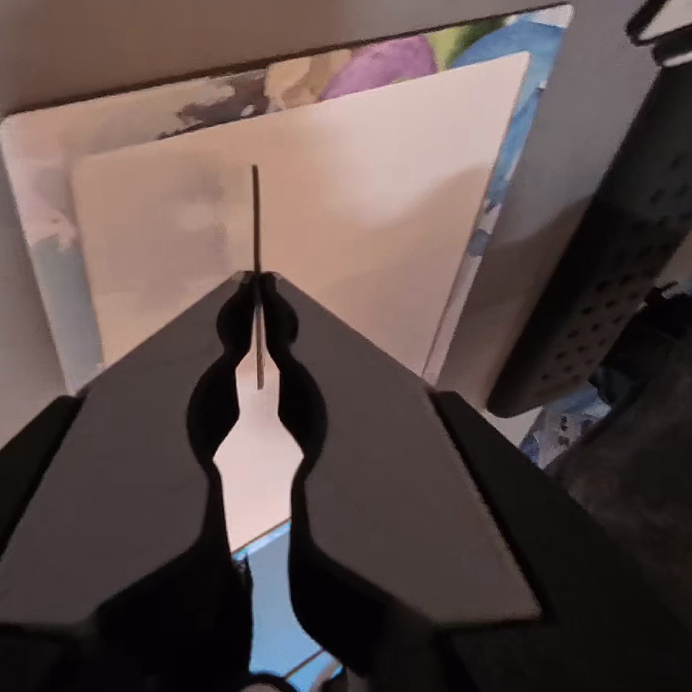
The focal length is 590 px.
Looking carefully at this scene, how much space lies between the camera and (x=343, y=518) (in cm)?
7.6

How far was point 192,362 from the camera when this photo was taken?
0.099 metres

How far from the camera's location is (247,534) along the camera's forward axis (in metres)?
0.356

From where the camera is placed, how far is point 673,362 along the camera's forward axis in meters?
0.369

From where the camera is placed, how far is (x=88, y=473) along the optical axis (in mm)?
76

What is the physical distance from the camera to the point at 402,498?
0.079m

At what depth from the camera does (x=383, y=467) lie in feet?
0.274

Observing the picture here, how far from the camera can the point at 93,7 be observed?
0.126 m

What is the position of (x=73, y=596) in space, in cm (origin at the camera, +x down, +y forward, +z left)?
(2.8, 6.2, 3.1)

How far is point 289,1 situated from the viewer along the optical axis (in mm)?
158
